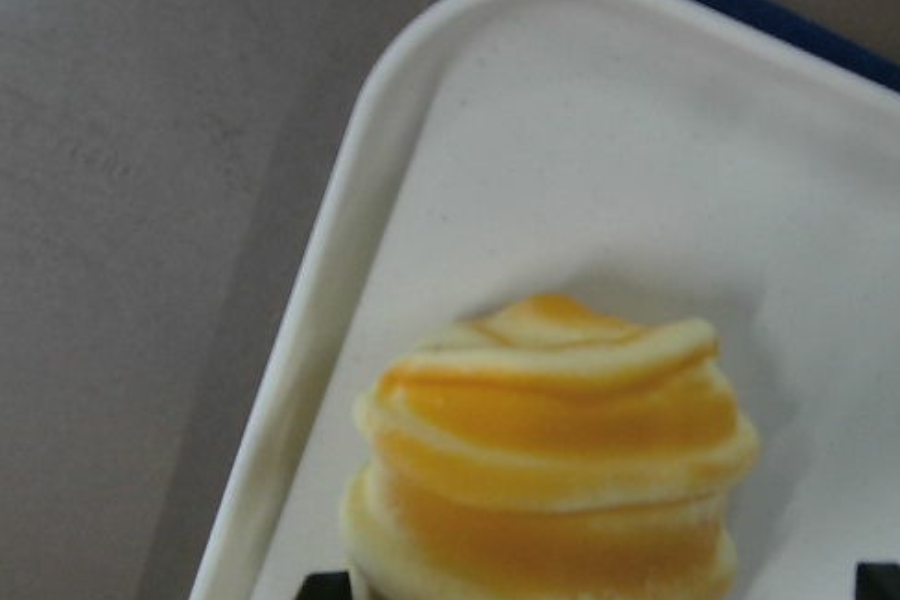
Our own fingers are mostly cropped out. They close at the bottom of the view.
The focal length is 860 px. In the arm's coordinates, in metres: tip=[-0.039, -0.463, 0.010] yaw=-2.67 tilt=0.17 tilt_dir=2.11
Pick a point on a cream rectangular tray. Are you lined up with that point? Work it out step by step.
Cream rectangular tray: at (578, 132)
Going straight down, the gripper lands at: (598, 590)
Error right in the picture: about -0.002 m
Error up in the picture: about 0.085 m
Picture right, in the arm's axes = (cos(yaw), sin(yaw)) = (cos(-2.67), sin(-2.67)) = (-0.891, -0.454)
Picture up, in the arm's axes = (-sin(yaw), cos(yaw)) = (0.454, -0.891)
Move = error right * picture right + error up * picture up = -0.002 * (-0.891, -0.454) + 0.085 * (0.454, -0.891) = (0.040, -0.075) m
New position = tip + move = (-0.039, -0.463) + (0.040, -0.075) = (0.001, -0.538) m
Distance to move = sqrt(0.040^2 + (-0.075)^2) = 0.085 m
Lined up (within 0.02 m)? 0.085 >= 0.02, so no
